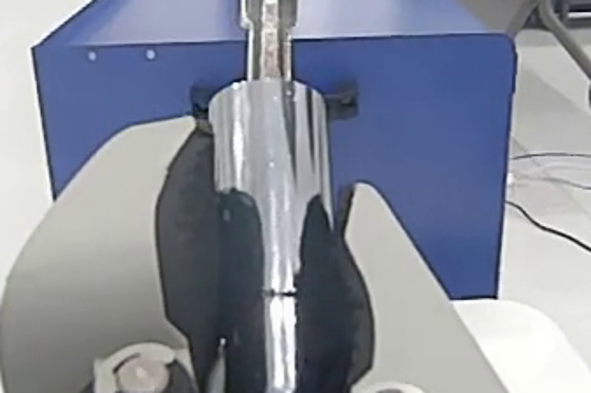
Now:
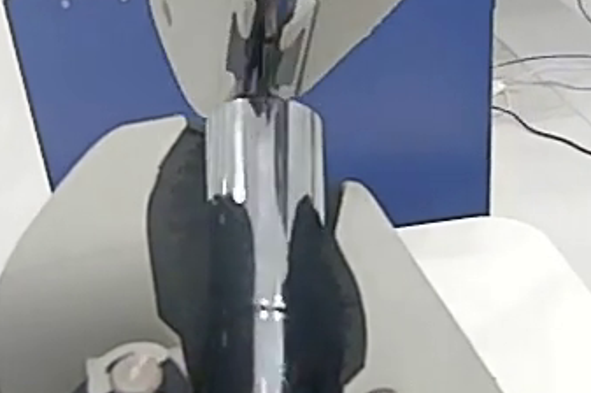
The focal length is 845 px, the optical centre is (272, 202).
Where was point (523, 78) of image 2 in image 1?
[532, 173]
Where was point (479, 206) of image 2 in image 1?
[488, 290]
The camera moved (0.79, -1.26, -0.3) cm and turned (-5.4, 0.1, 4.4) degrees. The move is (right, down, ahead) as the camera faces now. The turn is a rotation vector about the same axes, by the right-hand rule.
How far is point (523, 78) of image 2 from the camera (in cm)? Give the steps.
In image 1: (532, 173)
Lens distortion: small
Without the rotation = (532, 173) rotated by (5.4, -0.1, -4.4) degrees = (527, 73)
Parallax in y = 73 - 78 = -5 px, too small to triangulate
Depth by eye ≈ 253.9 cm
